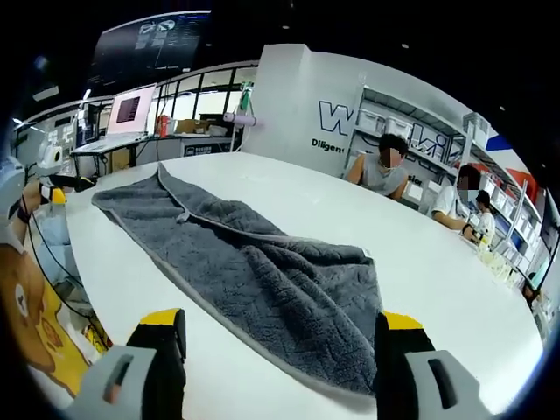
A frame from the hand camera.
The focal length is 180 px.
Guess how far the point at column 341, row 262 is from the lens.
about 11.4 in
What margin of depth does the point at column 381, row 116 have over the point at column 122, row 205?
about 64.3 in
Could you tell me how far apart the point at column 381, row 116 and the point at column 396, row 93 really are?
about 41.6 in
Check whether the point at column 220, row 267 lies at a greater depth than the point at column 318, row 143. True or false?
false
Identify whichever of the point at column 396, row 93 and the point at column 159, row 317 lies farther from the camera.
the point at column 396, row 93
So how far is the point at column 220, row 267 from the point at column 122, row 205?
about 12.3 in
